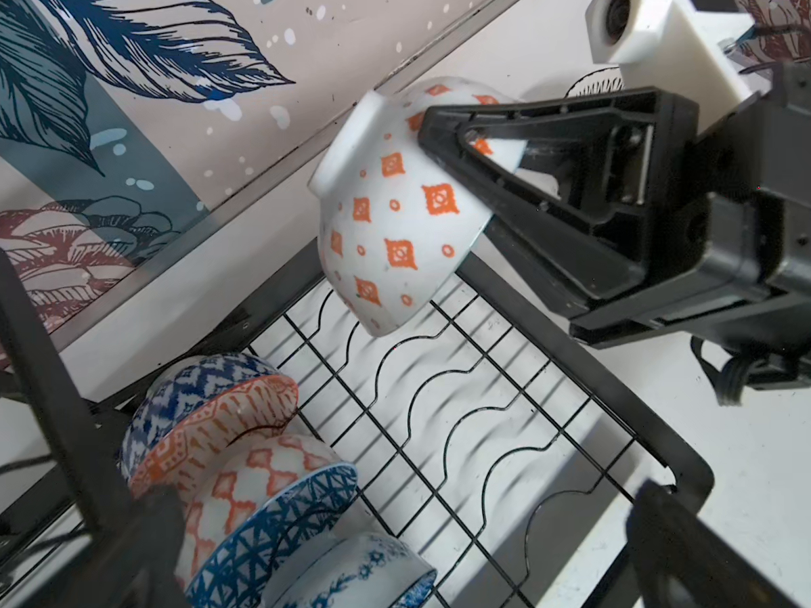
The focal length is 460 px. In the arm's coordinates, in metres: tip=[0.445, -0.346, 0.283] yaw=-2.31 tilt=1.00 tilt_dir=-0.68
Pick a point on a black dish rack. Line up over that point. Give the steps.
Black dish rack: at (535, 413)
Going straight down, the gripper lands at: (428, 524)
Gap right in the picture ≈ 0.084 m
Gap up in the picture ≈ 0.067 m
Picture right, in the arm's axes = (cos(yaw), sin(yaw)) = (cos(-2.31), sin(-2.31)) = (-0.674, -0.739)
Picture up, in the arm's axes = (-sin(yaw), cos(yaw)) = (0.739, -0.674)
Move = gap right * picture right + gap up * picture up = 0.084 * (-0.674, -0.739) + 0.067 * (0.739, -0.674) = (-0.007, -0.107) m
New position = tip + move = (0.445, -0.346) + (-0.007, -0.107) = (0.438, -0.453) m
Distance to move = sqrt((-0.007)^2 + (-0.107)^2) = 0.107 m
Lined up before moving (within 0.02 m)? 0.107 >= 0.02, so no
